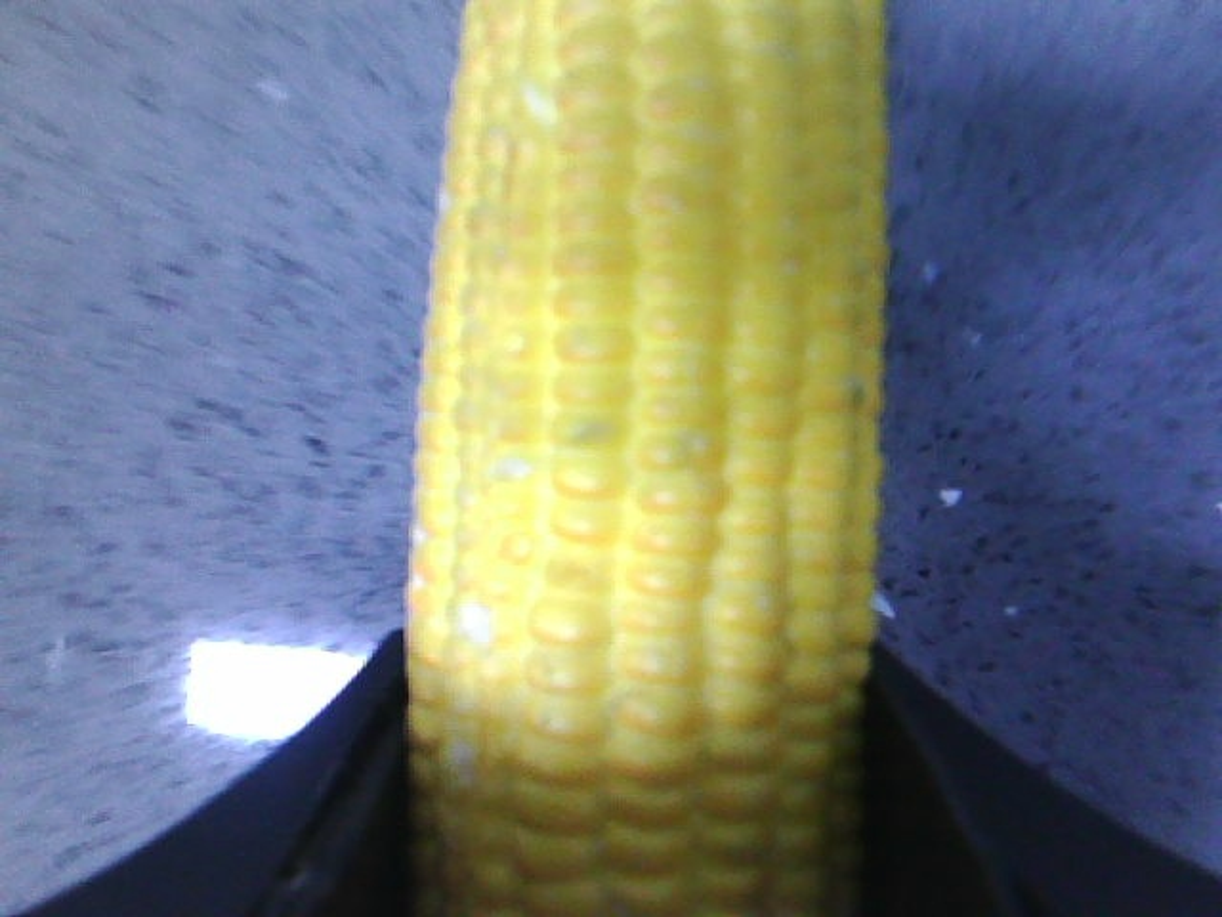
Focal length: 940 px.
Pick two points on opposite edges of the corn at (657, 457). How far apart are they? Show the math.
Actual span ~ 4.5 cm
Opposite edges: (417, 451), (878, 463)
Span in pixels = sqrt((878 - 417)**2 + (463 - 451)**2) = 461 px
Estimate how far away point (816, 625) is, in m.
0.09
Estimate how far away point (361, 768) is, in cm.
8.4
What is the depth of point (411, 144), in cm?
18.6
